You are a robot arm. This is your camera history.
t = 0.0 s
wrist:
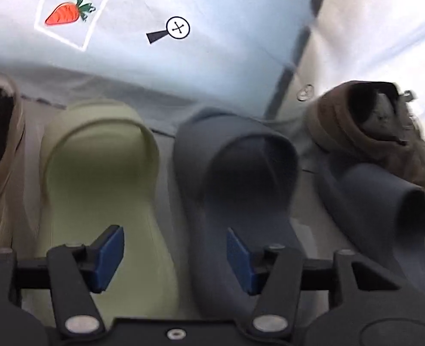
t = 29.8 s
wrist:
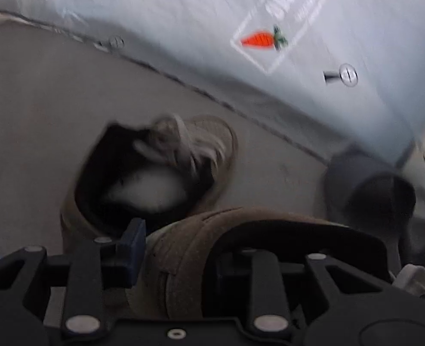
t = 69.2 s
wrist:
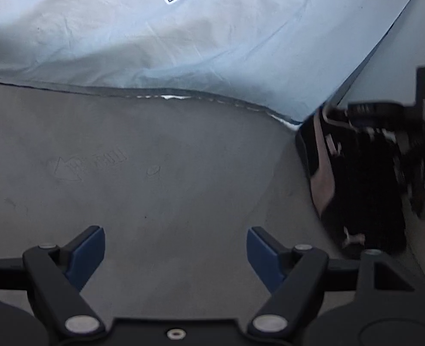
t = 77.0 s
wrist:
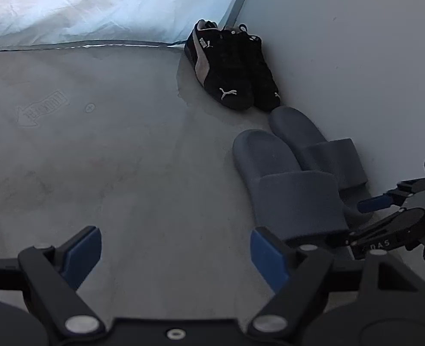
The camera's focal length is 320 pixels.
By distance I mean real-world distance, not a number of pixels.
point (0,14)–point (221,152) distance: 461 millimeters.
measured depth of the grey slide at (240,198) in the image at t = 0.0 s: 268 millimeters.
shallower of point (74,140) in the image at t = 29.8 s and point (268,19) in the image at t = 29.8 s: Point (74,140) in the image at t = 29.8 s.
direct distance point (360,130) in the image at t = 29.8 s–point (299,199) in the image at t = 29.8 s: 172 millimeters.
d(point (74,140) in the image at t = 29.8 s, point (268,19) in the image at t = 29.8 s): 320 millimeters.
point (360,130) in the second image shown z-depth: 455 millimeters.
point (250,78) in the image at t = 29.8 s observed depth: 501 millimeters.
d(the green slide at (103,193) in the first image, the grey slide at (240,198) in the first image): 111 millimeters.
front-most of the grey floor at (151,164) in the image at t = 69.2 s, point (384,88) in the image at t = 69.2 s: The grey floor at (151,164) in the image at t = 69.2 s.
